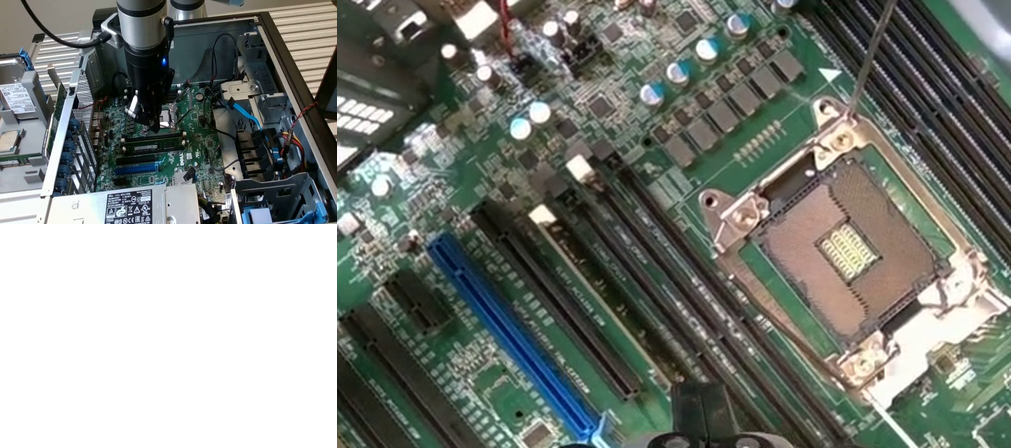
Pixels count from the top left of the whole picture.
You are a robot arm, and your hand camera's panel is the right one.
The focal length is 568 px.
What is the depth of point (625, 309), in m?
0.21
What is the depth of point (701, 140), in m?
0.21
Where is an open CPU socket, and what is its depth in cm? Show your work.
Pixel: (850, 250)
Edges: (769, 319), (928, 189)
Size in the image = √((928 − 769)² + (319 − 189)²) = 205 px
True size ≈ 7.8 cm
Depth = focal length × true size / size in the image = 568 × 7.8 / 205 = 21.6 cm
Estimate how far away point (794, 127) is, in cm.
21.5
